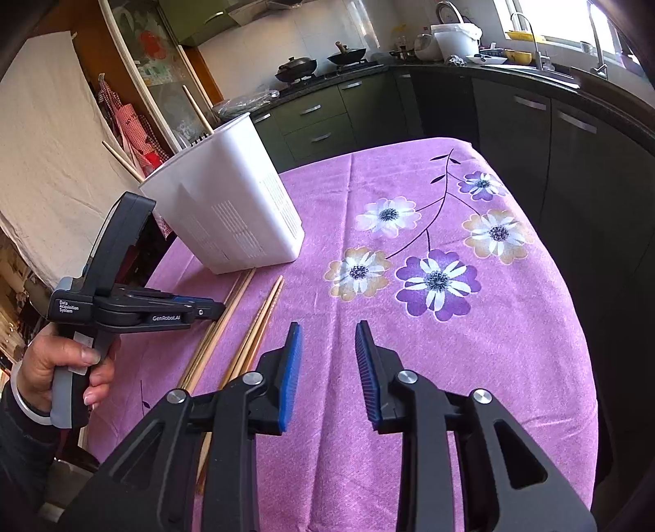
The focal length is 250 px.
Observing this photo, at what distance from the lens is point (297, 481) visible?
12.3 centimetres

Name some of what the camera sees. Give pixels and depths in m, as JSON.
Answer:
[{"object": "holder", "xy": [229, 213], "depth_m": 0.226}]

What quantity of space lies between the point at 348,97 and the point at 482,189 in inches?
61.11

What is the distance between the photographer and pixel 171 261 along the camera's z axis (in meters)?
0.409

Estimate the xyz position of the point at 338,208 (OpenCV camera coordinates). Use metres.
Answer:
(0.017, -0.077, 0.313)

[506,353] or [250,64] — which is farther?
[250,64]

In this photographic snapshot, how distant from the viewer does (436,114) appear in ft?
3.474

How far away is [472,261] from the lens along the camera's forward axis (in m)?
0.191

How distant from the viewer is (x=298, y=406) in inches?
6.42

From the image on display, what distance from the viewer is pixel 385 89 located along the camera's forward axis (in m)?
1.344

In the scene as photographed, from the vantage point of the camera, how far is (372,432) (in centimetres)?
13.5

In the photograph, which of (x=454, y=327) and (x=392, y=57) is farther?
(x=392, y=57)

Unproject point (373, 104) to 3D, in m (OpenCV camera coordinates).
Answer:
(0.330, -1.121, 1.427)

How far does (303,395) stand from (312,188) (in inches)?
12.11

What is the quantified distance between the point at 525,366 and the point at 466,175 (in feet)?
0.807

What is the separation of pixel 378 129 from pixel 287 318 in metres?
1.740

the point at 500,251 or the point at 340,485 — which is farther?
the point at 500,251

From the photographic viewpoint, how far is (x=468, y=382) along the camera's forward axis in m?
0.132
